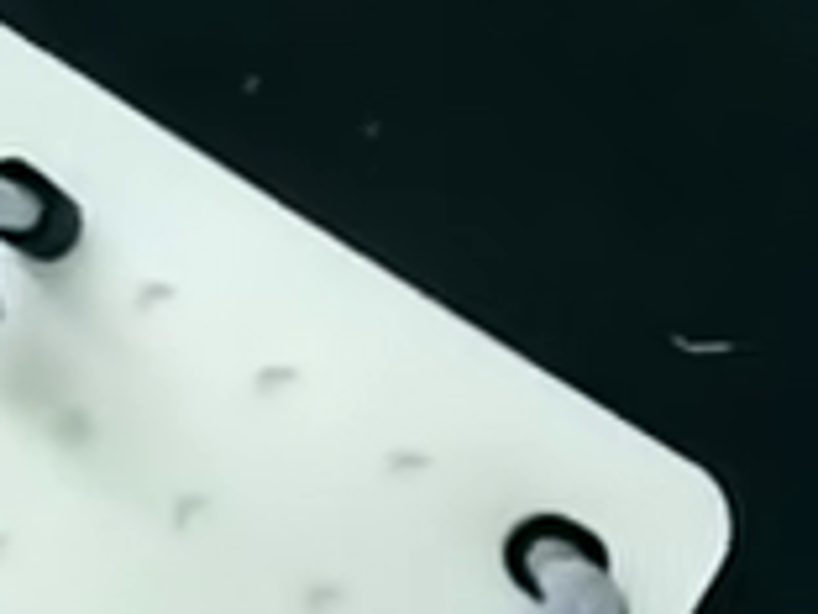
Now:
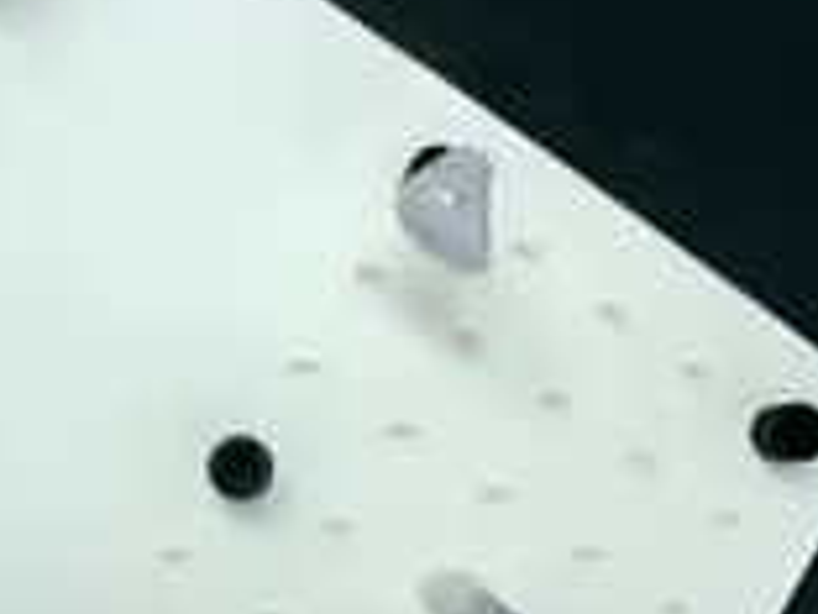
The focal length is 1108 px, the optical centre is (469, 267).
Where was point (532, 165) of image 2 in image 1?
[192, 180]
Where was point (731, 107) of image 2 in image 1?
[511, 66]
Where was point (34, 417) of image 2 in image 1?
out of view
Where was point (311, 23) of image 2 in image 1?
out of view
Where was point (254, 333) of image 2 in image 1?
out of view
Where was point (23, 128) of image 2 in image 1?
out of view
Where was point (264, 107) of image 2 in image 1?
out of view
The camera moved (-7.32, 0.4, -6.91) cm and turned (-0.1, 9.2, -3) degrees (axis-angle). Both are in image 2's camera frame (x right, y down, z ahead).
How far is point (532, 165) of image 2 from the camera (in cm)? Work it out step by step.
In image 1: (192, 180)
Lens distortion: small
With the camera's turn undone = (192, 180) rotated by (0.1, -9.2, 3) degrees = (-1, 153)
Disparity in x = -1 − 532 = -533 px
Pixels from centre = -1 − 469 = -470 px
Depth = (focal length × move right − pixels from centre × move ahead) ÷ disparity = (1108 × (-7.32) − (-470) × (-6.91)) ÷ (-533) = (-8110.56 − 3247.7) ÷ (-533) = -11358.26 ÷ (-533) = 21.3 cm
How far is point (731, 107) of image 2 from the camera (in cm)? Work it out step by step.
In image 1: (511, 66)
Lens distortion: small
With the camera's turn undone = (511, 66) rotated by (0.1, -9.2, 3) degrees = (343, 61)
Disparity in x = 343 − 731 = -388 px
Pixels from centre = 343 − 469 = -126 px
Depth = (focal length × move right − pixels from centre × move ahead) ÷ disparity = (1108 × (-7.32) − (-126) × (-6.91)) ÷ (-388) = (-8110.56 − 870.66) ÷ (-388) = -8981.22 ÷ (-388) = 23.1 cm
